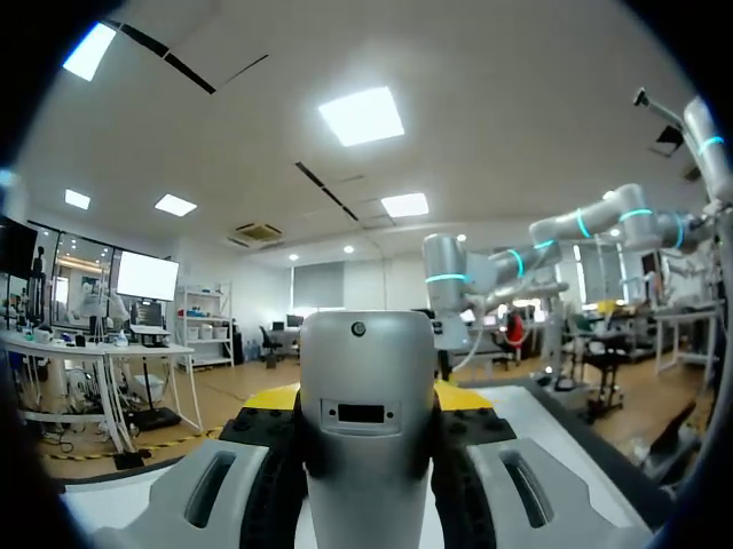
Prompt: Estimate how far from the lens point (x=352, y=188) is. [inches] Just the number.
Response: 116.9

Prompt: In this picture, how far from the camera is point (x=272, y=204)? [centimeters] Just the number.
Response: 316.1

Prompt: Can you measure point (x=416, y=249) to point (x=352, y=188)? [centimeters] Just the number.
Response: 264.8

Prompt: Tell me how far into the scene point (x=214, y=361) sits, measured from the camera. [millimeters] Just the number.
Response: 3767

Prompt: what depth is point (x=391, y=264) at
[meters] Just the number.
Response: 5.548

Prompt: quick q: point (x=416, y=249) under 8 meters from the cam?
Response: yes

